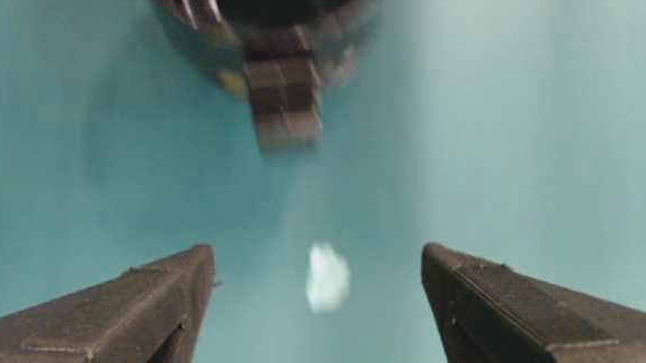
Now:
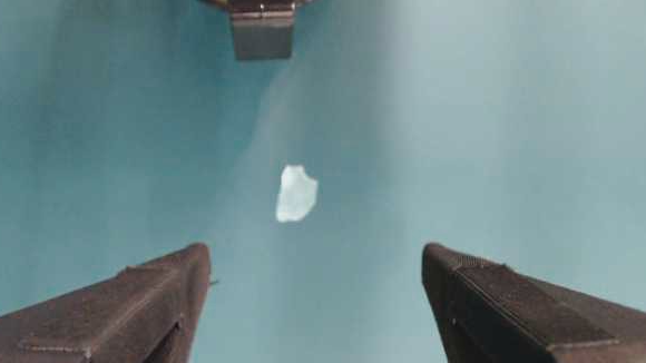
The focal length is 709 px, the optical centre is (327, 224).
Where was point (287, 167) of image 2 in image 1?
[315, 247]
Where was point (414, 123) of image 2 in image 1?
[442, 199]
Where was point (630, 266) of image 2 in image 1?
out of view
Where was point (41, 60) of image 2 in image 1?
[73, 153]
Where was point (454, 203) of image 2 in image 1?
hidden
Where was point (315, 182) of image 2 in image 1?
[345, 264]
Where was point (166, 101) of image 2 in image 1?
[195, 188]
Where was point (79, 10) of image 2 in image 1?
[109, 102]
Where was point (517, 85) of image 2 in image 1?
[544, 157]
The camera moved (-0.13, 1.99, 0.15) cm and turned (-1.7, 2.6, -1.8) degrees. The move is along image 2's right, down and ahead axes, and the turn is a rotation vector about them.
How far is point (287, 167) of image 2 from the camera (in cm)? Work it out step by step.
In image 1: (315, 247)
Lens distortion: small
Without the rotation = (315, 247) rotated by (1.7, -2.6, 1.8) degrees = (282, 225)
Shift in y = 225 − 167 = 58 px
Pixels from centre = 225 − 224 = 1 px
Depth = (focal length × move down − pixels from centre × move ahead) ÷ shift = (709 × 1.99 − 1 × 0.15) ÷ 58 = (1410.91 − 0.15) ÷ 58 = 1410.76 ÷ 58 = 24.3 cm
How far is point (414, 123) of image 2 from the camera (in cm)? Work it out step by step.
In image 1: (442, 199)
Lens distortion: small
Without the rotation = (442, 199) rotated by (1.7, -2.6, 1.8) degrees = (410, 181)
Shift in y = 181 − 123 = 58 px
Pixels from centre = 181 − 224 = -43 px
Depth = (focal length × move down − pixels from centre × move ahead) ÷ shift = (709 × 1.99 − (-43) × 0.15) ÷ 58 = (1410.91 − (-6.45)) ÷ 58 = 1417.36 ÷ 58 = 24.4 cm
